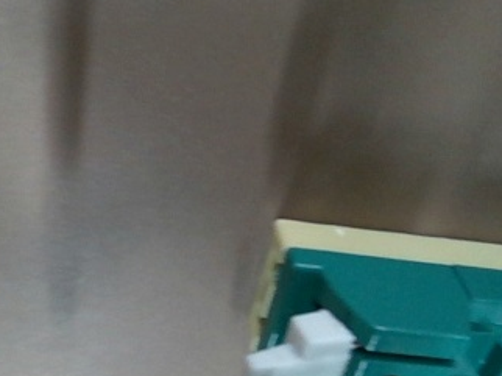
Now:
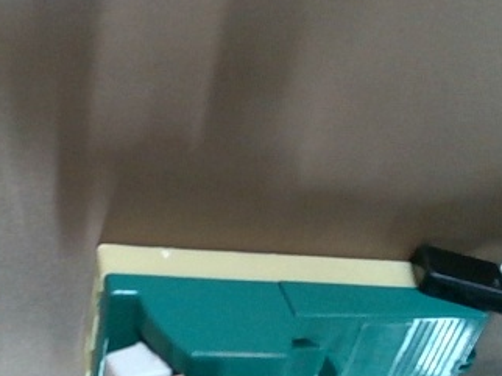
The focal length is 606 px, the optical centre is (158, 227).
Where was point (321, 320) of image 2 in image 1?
[497, 306]
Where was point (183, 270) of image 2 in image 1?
[357, 249]
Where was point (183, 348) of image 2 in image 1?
[365, 321]
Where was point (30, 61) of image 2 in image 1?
[235, 47]
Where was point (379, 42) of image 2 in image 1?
out of view
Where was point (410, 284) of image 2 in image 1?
out of view
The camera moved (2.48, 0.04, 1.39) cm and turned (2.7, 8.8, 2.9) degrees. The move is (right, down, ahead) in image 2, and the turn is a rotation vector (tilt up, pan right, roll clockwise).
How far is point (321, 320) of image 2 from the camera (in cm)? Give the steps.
Same point in image 1: (497, 306)
Lens distortion: small
Corrected for the turn = (497, 306) rotated by (-2.7, -8.8, -2.9) degrees = (389, 315)
Disparity in x = 389 - 321 = 68 px
Pixels from centre = 389 - 158 = 231 px
Depth = (focal length · move right - pixels from centre · move ahead) / disparity = (606 · 2.48 - 231 · 1.39) / 68 = (1502.88 - 321.09) / 68 = 1181.79 / 68 = 17.4 cm
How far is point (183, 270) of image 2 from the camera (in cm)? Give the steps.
Same point in image 1: (357, 249)
Lens distortion: small
Corrected for the turn = (357, 249) rotated by (-2.7, -8.8, -2.9) degrees = (260, 269)
Disparity in x = 260 - 183 = 77 px
Pixels from centre = 260 - 158 = 102 px
Depth = (focal length · move right - pixels from centre · move ahead) / disparity = (606 · 2.48 - 102 · 1.39) / 77 = (1502.88 - 141.78) / 77 = 1361.1 / 77 = 17.7 cm
